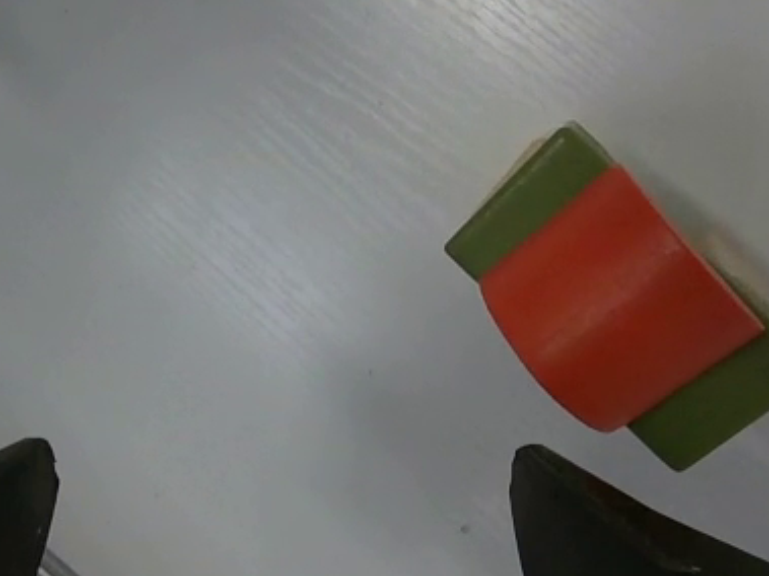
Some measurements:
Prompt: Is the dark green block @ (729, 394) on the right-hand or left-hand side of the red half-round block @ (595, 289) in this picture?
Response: right

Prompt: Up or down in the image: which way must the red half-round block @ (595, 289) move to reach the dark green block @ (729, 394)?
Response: down

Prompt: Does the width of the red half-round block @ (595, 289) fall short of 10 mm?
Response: no

